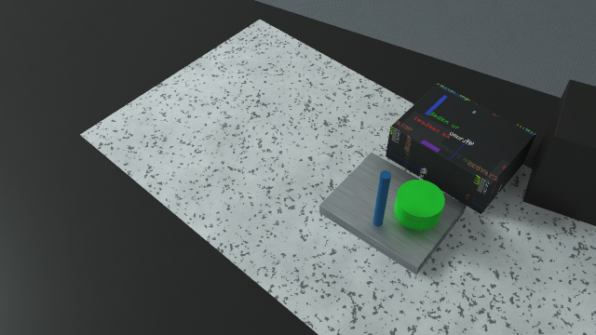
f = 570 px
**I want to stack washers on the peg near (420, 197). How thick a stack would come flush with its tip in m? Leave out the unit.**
0.02

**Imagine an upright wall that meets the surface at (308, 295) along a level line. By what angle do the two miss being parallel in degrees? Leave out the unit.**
90

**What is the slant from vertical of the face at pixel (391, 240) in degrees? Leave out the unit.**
90

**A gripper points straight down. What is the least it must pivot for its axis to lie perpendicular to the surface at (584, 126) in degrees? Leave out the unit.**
0

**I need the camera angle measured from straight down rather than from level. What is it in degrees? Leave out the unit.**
40

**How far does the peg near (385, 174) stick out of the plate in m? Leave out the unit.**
0.06

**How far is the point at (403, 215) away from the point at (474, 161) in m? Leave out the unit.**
0.08

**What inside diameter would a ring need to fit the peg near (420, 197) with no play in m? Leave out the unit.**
0.04

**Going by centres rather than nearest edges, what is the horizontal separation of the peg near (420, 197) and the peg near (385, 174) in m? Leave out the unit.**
0.04

